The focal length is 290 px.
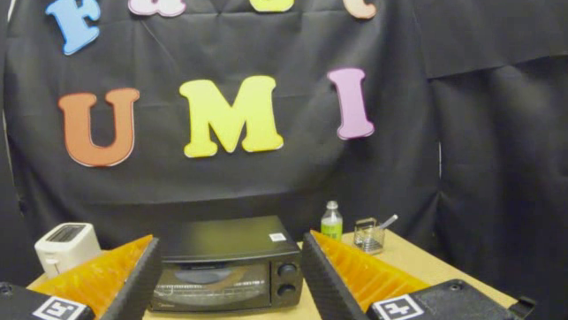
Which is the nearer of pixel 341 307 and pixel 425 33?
pixel 341 307

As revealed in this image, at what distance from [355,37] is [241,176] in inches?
32.18

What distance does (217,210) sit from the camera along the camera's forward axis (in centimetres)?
97.4

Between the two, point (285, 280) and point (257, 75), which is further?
point (257, 75)

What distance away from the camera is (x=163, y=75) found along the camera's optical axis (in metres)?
0.91

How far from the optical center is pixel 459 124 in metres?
1.05

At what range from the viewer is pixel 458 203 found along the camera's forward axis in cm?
108.8

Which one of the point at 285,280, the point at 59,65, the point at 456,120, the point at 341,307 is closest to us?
the point at 341,307

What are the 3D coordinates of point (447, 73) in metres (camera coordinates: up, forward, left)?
(0.394, 1.047, -0.744)

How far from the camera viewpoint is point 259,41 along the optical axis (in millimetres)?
997

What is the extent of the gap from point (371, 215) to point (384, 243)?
0.960 feet

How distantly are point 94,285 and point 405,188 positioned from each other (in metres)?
1.25

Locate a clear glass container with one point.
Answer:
(368,235)

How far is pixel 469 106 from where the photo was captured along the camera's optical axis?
0.98m

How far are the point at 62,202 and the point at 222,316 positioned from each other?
756 mm

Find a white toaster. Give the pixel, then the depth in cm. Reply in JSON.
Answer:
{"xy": [66, 246], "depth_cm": 53.5}

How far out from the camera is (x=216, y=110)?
97.6 centimetres

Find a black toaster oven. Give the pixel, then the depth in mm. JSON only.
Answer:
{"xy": [227, 264], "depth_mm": 516}

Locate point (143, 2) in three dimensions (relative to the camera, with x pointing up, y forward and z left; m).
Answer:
(0.718, 0.863, 0.540)

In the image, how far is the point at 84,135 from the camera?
32.90 inches

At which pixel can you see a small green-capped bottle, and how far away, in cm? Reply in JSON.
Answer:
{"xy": [332, 220], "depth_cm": 79.3}
